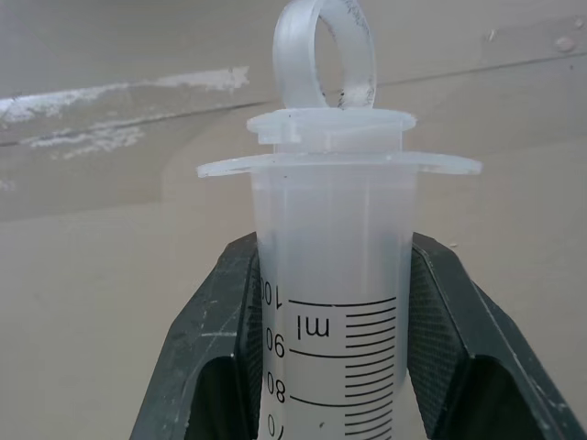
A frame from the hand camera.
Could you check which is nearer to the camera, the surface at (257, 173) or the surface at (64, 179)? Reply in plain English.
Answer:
In the comparison between the surface at (257, 173) and the surface at (64, 179), the closer to the camera is the surface at (257, 173).
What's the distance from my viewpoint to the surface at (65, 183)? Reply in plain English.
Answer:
The surface at (65, 183) is at a depth of 13.8 centimetres.
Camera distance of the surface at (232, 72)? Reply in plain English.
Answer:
Relative to the camera, the surface at (232, 72) sits at a depth of 14.5 centimetres.
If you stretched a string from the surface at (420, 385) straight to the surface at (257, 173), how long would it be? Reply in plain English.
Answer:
A straight line from the surface at (420, 385) to the surface at (257, 173) would be 5.5 centimetres long.
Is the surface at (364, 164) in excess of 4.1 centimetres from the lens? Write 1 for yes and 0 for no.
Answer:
1
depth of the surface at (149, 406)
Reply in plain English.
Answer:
The surface at (149, 406) is at a depth of 5.5 centimetres.
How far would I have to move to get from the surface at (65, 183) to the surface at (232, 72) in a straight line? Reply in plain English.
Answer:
The Euclidean distance from the surface at (65, 183) to the surface at (232, 72) measures 7.8 centimetres.
